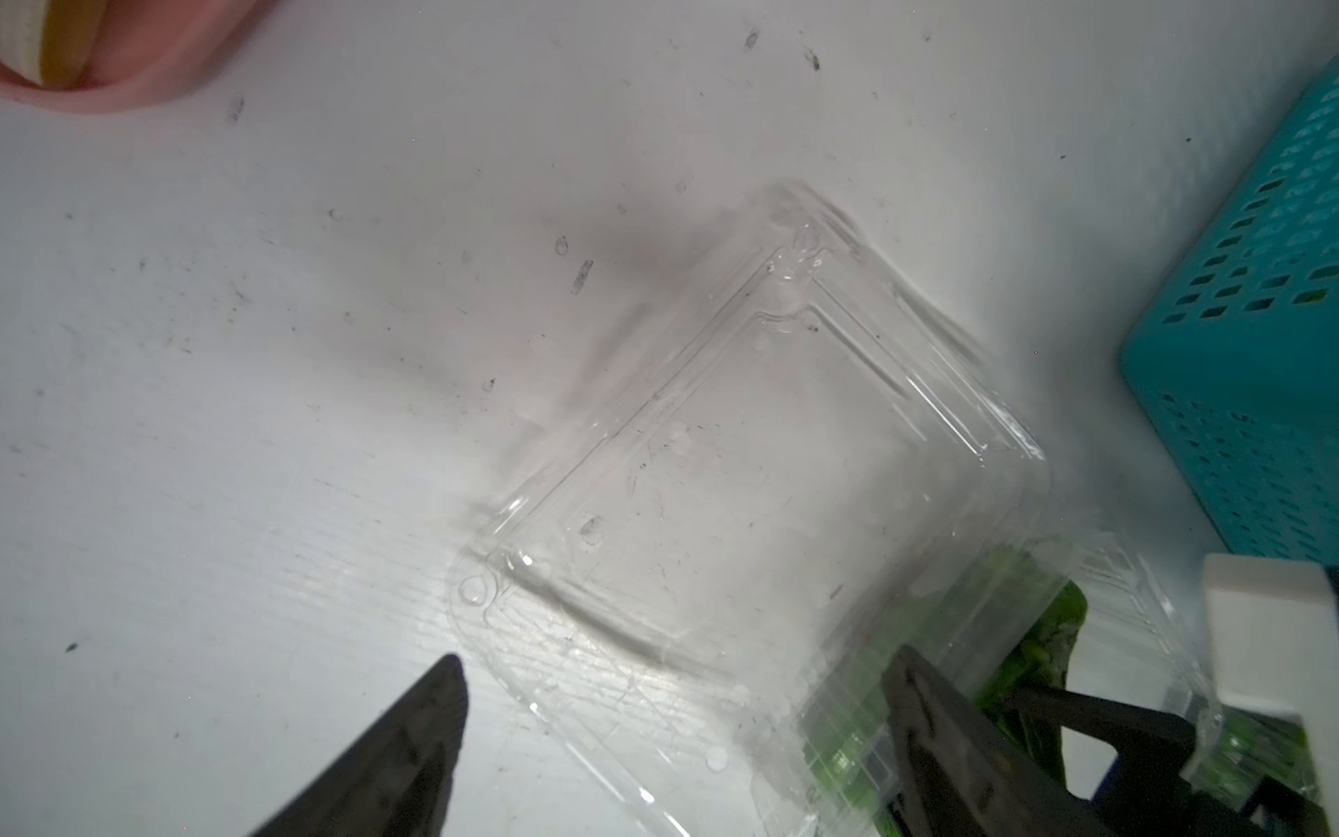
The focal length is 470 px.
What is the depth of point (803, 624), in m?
0.196
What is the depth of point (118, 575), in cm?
13.2
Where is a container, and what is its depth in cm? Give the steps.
Position in the image: (802, 472)
Edges: (557, 736), (965, 341)
Size in the image = sqrt((965 - 557)^2 + (736 - 341)^2) = 568 px
Physical size: about 21.9 cm
Distance from the camera = focal length * physical size / size in the image = 470 * 21.9 / 568 = 18.1 cm
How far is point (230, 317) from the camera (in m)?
0.131
